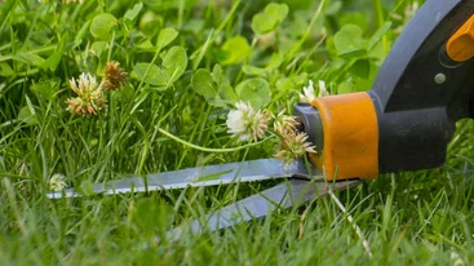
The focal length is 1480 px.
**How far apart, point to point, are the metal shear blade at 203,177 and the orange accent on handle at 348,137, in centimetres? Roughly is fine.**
8 centimetres.

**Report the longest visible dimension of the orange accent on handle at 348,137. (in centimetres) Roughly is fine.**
4 centimetres.

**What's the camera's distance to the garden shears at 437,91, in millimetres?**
765 millimetres.

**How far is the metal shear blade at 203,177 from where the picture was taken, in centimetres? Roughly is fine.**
75 centimetres.

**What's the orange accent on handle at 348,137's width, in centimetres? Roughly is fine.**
3 centimetres.

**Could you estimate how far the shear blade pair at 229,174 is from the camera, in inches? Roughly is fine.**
30 inches.

